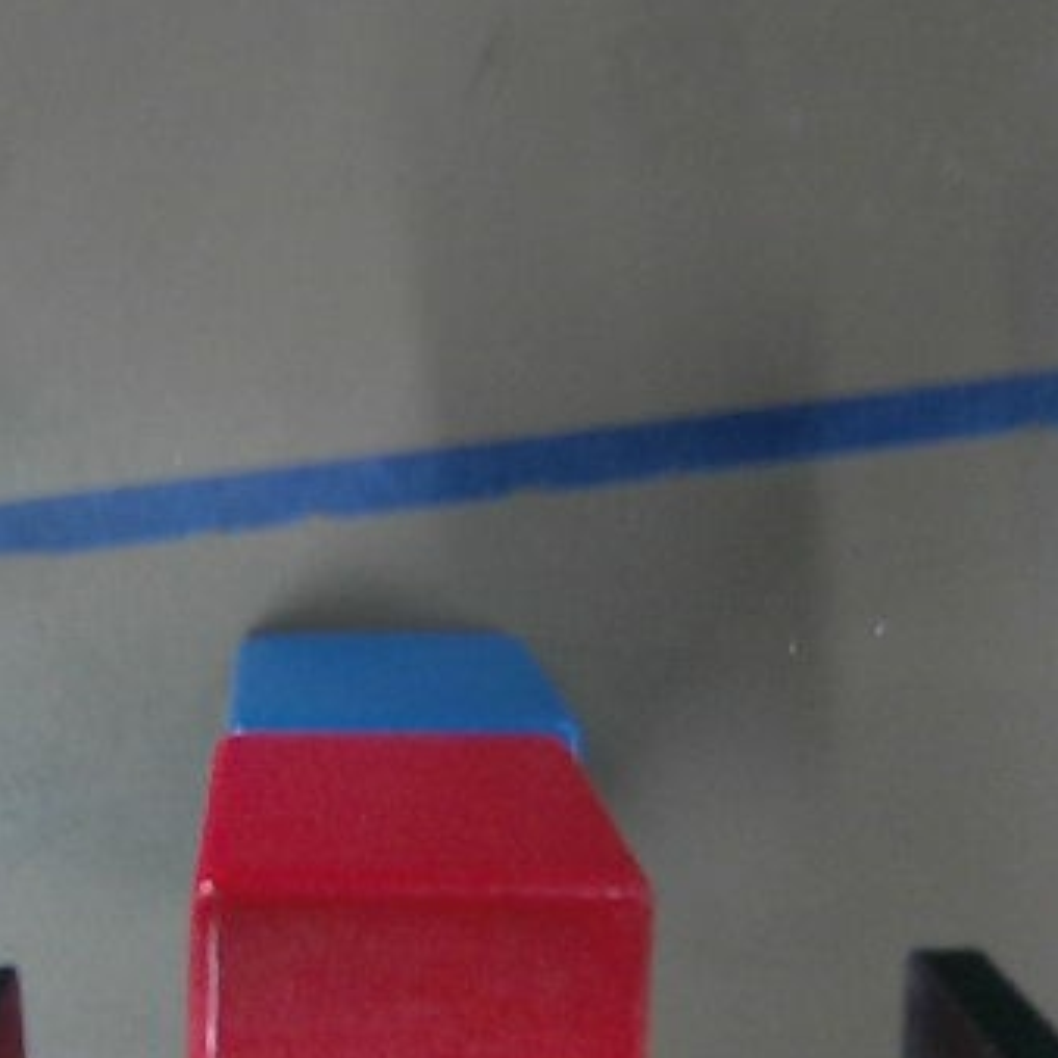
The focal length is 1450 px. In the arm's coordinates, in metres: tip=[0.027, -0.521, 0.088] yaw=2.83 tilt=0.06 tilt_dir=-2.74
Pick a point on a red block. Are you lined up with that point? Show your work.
Red block: at (419, 903)
Where the gripper would land: (453, 987)
Error right in the picture ≈ -0.004 m
Error up in the picture ≈ 0.012 m
Picture right, in the arm's axes = (cos(yaw), sin(yaw)) = (cos(2.83), sin(2.83)) = (-0.952, 0.307)
Picture up, in the arm's axes = (-sin(yaw), cos(yaw)) = (-0.307, -0.952)
Move = error right · picture right + error up · picture up = -0.004 · (-0.952, 0.307) + 0.012 · (-0.307, -0.952) = (0.000, -0.013) m
Goal = tip + move = (0.027, -0.521) + (0.000, -0.013) = (0.027, -0.534) m
Distance to move = √(0.000² + (-0.013)²) = 0.013 m
Lined up (within 0.02 m)? 0.013 < 0.02, so yes
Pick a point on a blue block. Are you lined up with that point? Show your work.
Blue block: at (301, 681)
Where the gripper would land: (453, 987)
Error right in the picture ≈ -0.016 m
Error up in the picture ≈ 0.021 m
Picture right, in the arm's axes = (cos(yaw), sin(yaw)) = (cos(2.83), sin(2.83)) = (-0.952, 0.307)
Picture up, in the arm's axes = (-sin(yaw), cos(yaw)) = (-0.307, -0.952)
Move = error right · picture right + error up · picture up = -0.016 · (-0.952, 0.307) + 0.021 · (-0.307, -0.952) = (0.009, -0.025) m
Goal = tip + move = (0.027, -0.521) + (0.009, -0.025) = (0.036, -0.546) m
Distance to move = √(0.009² + (-0.025)²) = 0.027 m
Lined up (within 0.02 m)? 0.027 ≥ 0.02, so no
